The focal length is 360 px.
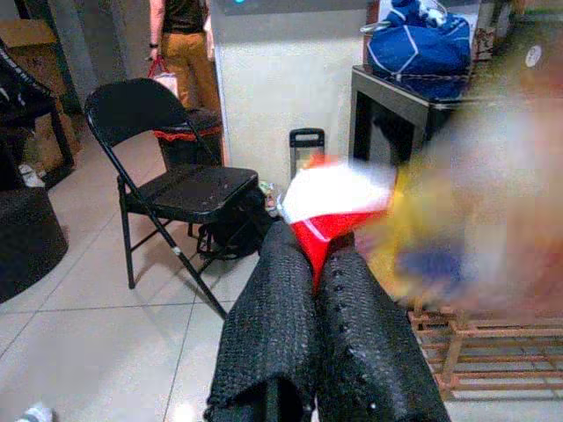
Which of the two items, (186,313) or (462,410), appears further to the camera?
(186,313)

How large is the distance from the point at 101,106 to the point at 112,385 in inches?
30.51

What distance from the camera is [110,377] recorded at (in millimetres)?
957

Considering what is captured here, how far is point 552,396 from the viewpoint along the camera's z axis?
874mm

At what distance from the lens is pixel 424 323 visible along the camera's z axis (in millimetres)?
997

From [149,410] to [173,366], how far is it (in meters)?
0.12

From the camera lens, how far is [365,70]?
120.3 cm

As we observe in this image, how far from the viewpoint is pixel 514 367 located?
932mm

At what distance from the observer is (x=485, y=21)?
4.283 feet

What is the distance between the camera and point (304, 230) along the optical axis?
0.08m

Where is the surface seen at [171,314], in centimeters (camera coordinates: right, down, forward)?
(-35.8, 34.7, 114.6)

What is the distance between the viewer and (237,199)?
1.11 metres

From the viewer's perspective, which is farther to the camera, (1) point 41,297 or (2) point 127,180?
(1) point 41,297

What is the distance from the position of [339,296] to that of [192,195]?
1.07 metres

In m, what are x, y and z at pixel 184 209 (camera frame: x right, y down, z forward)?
(-0.280, 0.006, 1.020)

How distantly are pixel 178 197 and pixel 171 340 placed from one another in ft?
1.42

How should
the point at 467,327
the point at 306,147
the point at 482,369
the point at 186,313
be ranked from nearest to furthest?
1. the point at 467,327
2. the point at 482,369
3. the point at 186,313
4. the point at 306,147
